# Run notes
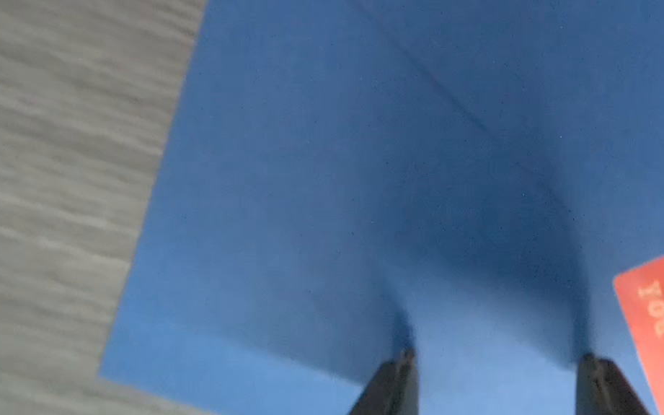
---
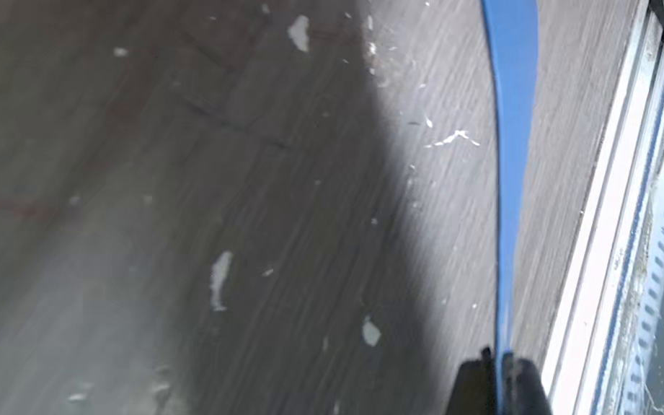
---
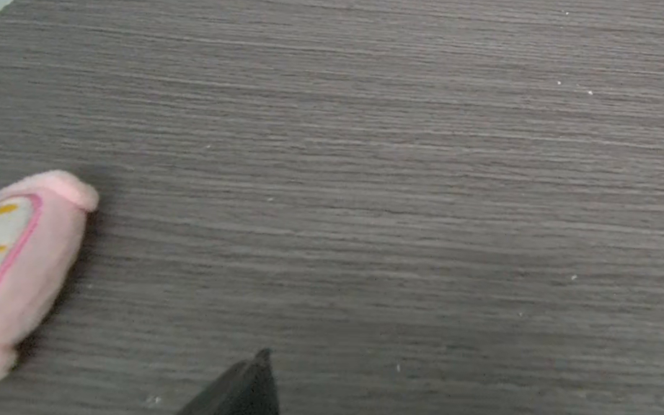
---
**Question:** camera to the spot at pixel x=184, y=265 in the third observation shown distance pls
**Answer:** Approx. 19.8 cm.

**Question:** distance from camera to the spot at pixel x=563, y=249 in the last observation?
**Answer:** Approx. 16.8 cm.

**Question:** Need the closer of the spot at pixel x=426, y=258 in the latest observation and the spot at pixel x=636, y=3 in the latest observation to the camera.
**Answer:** The spot at pixel x=426, y=258 in the latest observation.

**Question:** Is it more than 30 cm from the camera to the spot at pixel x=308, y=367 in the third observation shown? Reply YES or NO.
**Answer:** NO.

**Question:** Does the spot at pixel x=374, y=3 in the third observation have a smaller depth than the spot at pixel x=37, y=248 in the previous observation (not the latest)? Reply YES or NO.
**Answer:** NO.

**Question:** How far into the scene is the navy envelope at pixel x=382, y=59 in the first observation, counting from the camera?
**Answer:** Approx. 8.5 cm.

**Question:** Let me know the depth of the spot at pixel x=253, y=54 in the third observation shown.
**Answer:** Approx. 24.8 cm.

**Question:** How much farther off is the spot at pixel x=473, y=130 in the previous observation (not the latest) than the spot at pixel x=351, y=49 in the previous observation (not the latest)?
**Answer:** Approx. 3.4 cm.

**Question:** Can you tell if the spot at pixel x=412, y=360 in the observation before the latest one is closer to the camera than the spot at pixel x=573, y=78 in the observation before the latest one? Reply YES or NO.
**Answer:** YES.

